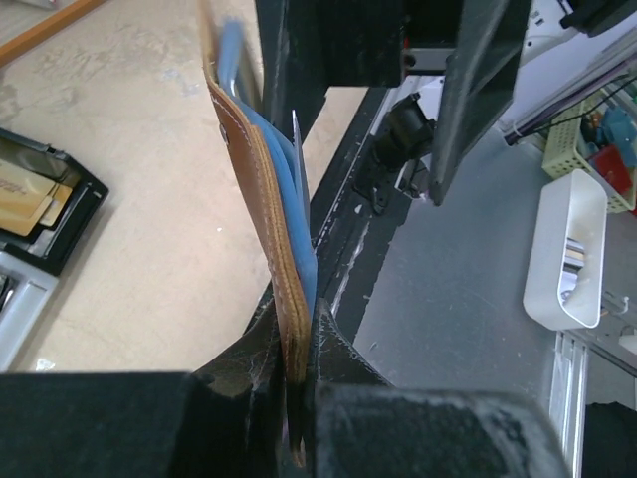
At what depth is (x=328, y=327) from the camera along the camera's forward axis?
112mm

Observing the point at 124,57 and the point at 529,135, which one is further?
the point at 529,135

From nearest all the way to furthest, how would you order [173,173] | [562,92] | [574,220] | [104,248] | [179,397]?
[179,397], [104,248], [173,173], [562,92], [574,220]

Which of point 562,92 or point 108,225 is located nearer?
point 108,225

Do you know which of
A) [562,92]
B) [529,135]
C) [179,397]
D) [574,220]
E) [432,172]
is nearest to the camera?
[179,397]

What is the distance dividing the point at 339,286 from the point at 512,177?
50.0cm

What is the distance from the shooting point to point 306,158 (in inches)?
25.17

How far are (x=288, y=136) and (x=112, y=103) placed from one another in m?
0.49

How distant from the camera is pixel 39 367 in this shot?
412mm

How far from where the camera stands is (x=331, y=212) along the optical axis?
2.058 ft

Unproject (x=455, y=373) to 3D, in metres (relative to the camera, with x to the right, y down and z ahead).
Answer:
(0.211, 0.211, 0.618)

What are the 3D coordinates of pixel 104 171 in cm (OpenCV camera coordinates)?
(-28.7, -9.2, 50.2)

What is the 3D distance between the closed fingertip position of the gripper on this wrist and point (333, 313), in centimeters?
42.4

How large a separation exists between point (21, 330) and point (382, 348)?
1.461ft

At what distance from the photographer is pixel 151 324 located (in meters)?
0.47

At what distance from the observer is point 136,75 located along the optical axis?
1.846ft

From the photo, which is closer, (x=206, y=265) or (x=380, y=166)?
(x=206, y=265)

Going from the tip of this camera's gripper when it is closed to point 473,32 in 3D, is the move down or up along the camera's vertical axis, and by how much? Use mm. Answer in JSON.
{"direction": "up", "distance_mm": 93}

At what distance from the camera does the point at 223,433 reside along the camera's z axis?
46 millimetres

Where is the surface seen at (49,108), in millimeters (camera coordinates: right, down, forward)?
(-358, -175, 499)

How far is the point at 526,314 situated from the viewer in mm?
723

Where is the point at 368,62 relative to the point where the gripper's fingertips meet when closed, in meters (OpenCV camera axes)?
(0.030, -0.112, 0.039)

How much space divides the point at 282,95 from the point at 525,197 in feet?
2.67

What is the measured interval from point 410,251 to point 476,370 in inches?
8.83

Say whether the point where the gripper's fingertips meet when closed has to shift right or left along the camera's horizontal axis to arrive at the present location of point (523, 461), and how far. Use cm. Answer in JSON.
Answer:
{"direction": "right", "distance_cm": 2.3}

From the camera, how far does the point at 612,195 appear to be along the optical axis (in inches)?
32.49

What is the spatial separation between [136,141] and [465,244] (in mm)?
570
